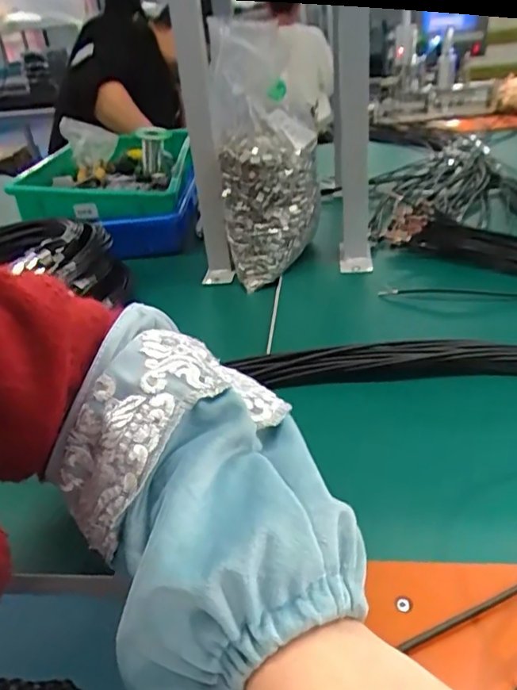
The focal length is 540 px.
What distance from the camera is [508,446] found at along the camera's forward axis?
38.8cm

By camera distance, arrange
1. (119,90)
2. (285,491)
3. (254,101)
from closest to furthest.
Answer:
(285,491) < (254,101) < (119,90)

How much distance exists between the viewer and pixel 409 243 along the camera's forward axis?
70.4cm

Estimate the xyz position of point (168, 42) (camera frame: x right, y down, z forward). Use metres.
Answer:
(-0.243, -0.818, 1.464)

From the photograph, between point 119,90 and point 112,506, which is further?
point 119,90

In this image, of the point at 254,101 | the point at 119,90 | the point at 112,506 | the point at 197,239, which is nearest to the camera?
the point at 112,506

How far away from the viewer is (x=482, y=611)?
26.8 cm

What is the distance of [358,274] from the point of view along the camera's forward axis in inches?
25.90

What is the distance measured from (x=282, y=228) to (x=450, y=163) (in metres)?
0.589

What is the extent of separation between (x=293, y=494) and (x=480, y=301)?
42.0cm

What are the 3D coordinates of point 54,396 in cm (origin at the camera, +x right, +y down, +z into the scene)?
(-10.4, 2.6, 27.5)

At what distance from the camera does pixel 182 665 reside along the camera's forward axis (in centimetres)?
21.6

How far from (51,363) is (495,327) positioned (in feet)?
1.482

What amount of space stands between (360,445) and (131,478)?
8.32 inches

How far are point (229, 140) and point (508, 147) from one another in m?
0.794

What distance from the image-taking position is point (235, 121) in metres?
0.620

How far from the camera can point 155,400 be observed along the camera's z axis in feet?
0.911

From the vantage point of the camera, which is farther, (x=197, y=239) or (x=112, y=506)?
(x=197, y=239)

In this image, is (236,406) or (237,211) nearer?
(236,406)

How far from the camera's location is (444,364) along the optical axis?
1.526ft

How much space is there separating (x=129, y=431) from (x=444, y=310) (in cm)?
40.5

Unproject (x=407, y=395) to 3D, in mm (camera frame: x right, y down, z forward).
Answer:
(124, 42, 451)

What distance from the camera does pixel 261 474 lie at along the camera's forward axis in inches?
9.73
